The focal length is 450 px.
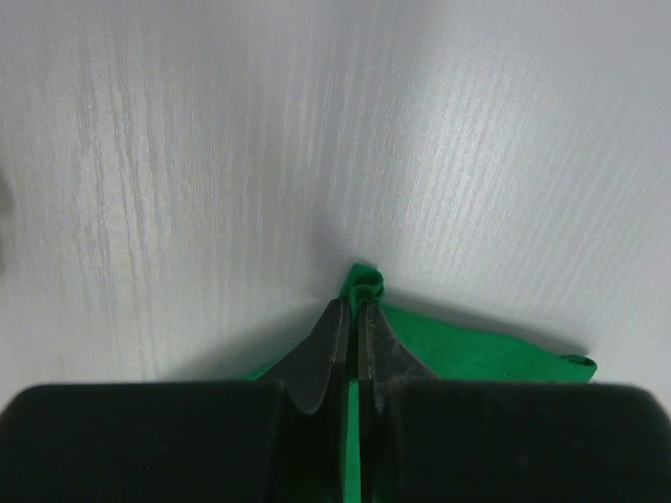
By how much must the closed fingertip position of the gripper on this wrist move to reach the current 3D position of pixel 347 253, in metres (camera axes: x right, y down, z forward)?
(-0.001, -0.018, -0.007)

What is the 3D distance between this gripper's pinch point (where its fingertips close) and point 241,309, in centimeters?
3.5

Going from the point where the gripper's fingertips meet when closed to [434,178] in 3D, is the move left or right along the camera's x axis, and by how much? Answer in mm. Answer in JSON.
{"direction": "right", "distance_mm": 24}

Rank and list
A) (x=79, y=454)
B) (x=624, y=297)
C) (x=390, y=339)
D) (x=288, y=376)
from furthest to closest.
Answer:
1. (x=624, y=297)
2. (x=390, y=339)
3. (x=288, y=376)
4. (x=79, y=454)

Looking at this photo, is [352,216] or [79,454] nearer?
[79,454]

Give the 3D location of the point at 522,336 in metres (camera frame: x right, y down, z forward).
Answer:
(0.072, 0.033, 0.170)

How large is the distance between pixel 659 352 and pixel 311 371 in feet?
0.57

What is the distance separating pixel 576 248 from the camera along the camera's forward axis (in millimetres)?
150

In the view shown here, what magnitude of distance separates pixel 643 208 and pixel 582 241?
2.2cm

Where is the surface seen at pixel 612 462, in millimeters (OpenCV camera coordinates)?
(19, 14, 29)

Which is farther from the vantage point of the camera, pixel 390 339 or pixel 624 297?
pixel 624 297

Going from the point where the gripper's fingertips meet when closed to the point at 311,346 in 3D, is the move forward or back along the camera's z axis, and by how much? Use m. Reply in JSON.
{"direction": "back", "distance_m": 0.049}

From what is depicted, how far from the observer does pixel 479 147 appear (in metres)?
0.13

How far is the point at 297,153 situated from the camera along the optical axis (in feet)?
0.41

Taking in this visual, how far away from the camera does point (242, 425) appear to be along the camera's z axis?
0.03m

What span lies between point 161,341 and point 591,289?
0.15 m

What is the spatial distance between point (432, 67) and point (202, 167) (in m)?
0.07

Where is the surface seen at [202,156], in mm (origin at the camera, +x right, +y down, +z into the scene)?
(-35, -25, 122)

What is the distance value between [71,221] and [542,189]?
0.452 feet

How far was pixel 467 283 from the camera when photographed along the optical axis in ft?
0.50

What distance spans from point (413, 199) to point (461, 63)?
0.04m

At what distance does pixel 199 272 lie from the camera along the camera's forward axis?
0.14 meters

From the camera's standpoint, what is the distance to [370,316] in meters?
0.12

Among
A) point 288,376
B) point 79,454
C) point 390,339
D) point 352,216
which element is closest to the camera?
point 79,454

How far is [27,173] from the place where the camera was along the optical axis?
0.12 metres

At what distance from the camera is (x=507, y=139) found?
0.13 m

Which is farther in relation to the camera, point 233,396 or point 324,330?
point 324,330
